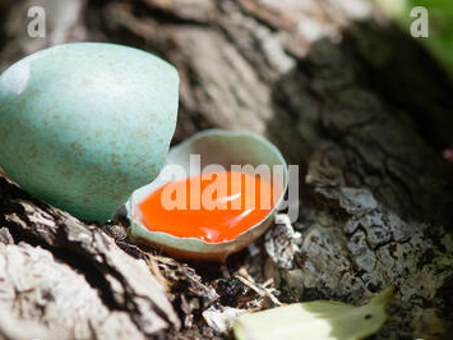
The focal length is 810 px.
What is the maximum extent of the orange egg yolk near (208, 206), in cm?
1.6cm
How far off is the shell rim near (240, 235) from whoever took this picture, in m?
0.094m
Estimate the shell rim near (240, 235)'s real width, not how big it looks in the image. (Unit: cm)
1.8cm
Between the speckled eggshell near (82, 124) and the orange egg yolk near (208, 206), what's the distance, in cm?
1.9cm
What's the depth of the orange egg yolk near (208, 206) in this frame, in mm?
97mm
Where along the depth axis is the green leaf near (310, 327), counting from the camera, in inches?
3.3in
